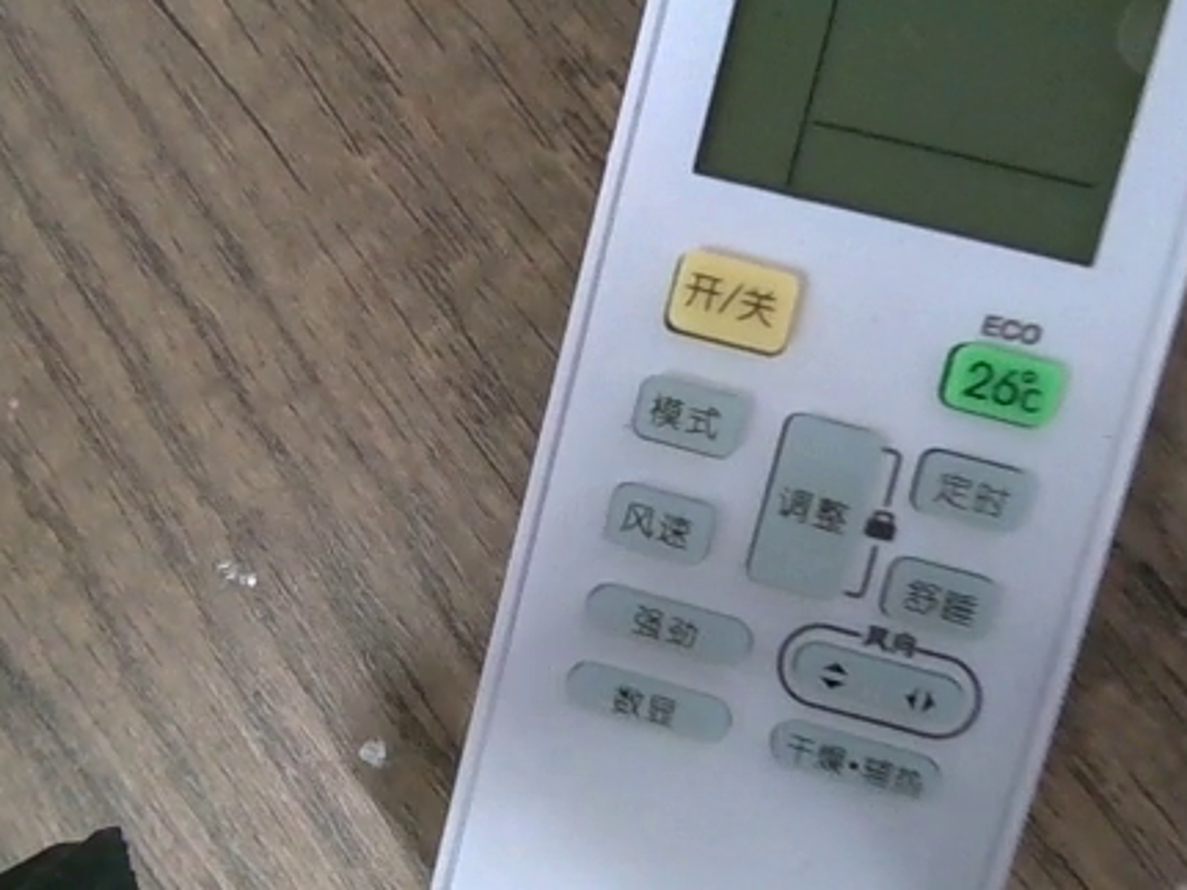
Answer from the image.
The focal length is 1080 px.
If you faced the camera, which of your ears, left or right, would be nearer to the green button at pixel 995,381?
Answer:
left
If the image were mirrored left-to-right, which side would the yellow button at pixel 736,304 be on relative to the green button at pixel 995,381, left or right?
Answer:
right
